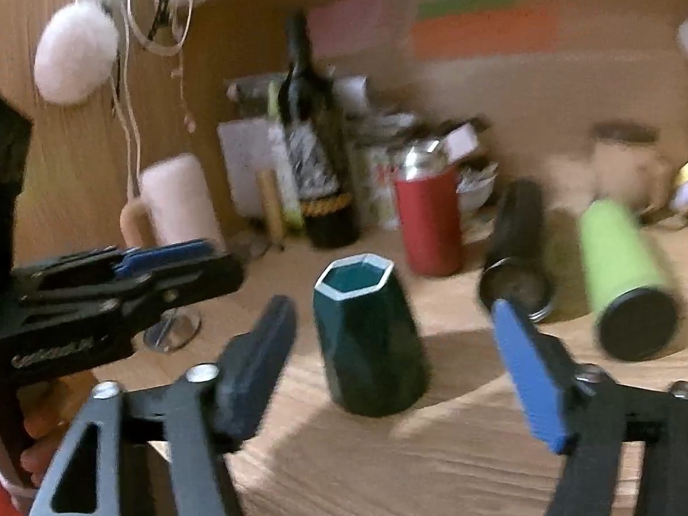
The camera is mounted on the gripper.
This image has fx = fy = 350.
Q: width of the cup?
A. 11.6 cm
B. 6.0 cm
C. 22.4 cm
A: B.
